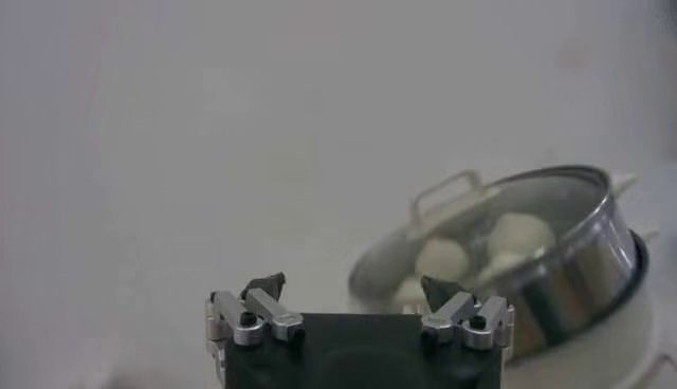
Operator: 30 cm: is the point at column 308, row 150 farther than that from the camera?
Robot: Yep
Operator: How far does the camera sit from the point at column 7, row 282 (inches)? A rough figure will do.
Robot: 25
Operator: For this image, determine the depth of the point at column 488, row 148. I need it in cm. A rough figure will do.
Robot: 71
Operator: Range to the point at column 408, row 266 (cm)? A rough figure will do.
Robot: 46
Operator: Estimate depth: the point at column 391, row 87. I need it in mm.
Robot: 702
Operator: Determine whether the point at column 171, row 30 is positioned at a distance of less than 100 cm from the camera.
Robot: Yep
